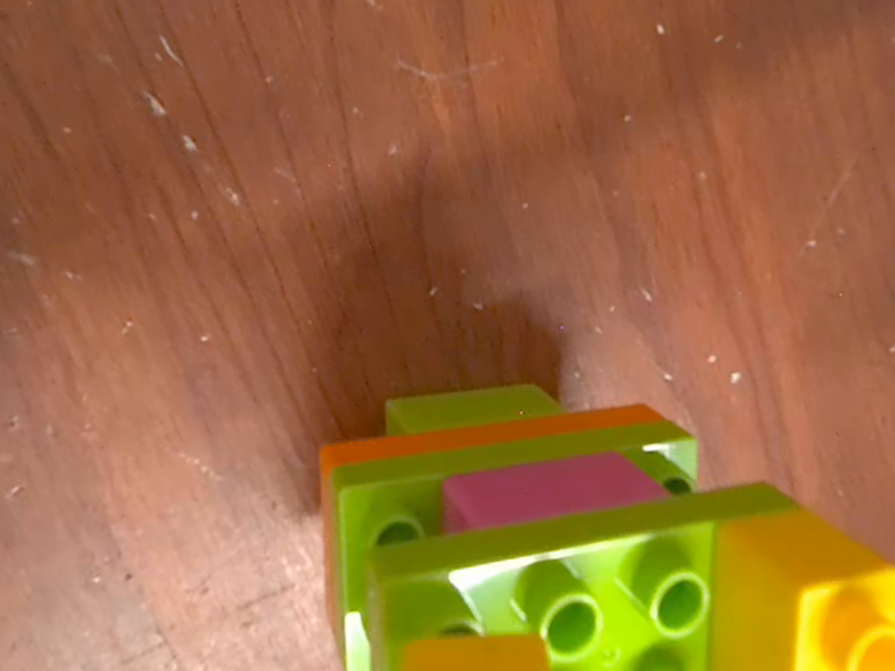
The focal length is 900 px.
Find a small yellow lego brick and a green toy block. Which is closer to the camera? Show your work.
Small yellow lego brick: at (808, 591), depth ≈ 11.3 cm
Green toy block: at (477, 405), depth ≈ 17.9 cm
Compare the depths: 11.3 < 17.9
Closer to the camera: small yellow lego brick
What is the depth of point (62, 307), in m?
0.159
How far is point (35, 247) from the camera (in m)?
0.156
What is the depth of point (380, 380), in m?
0.180
